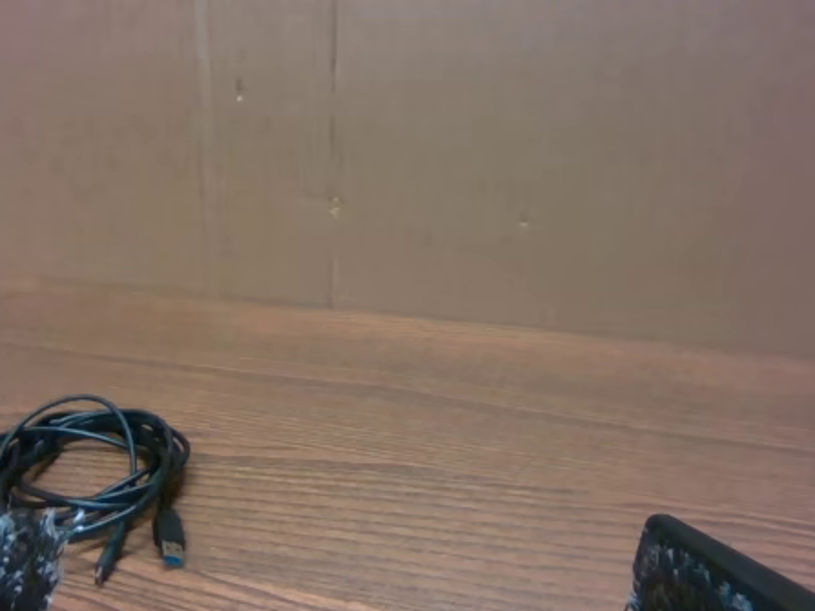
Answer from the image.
Measure how far the small plug at (x=166, y=522) is from the gripper's fingertips. Use inches.
11.3 inches
